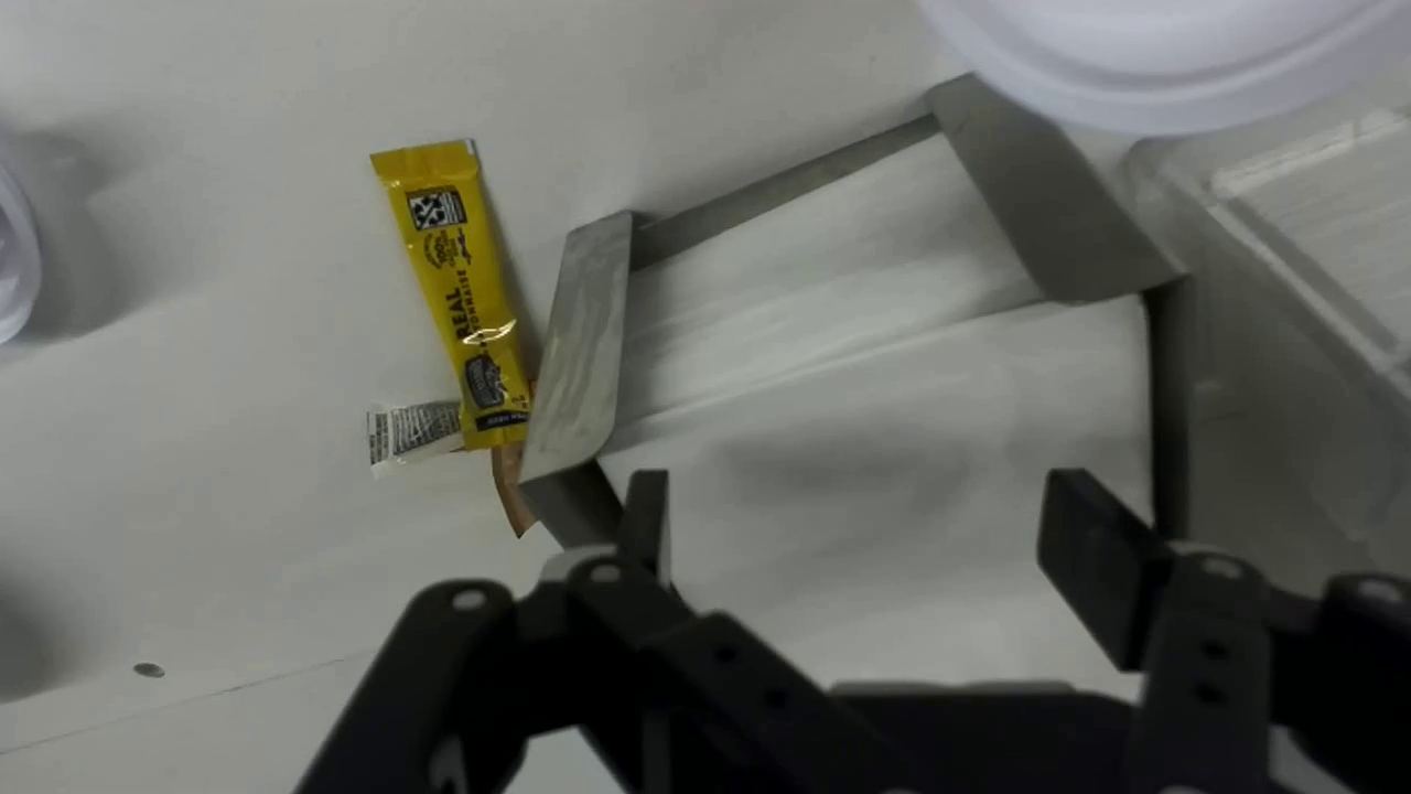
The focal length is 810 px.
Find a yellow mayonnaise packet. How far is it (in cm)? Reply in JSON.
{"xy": [428, 174], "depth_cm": 24.0}
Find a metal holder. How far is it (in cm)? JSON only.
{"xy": [1089, 257], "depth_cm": 16.1}
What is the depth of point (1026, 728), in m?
0.09
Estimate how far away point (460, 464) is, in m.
0.32
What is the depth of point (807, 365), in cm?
18.4
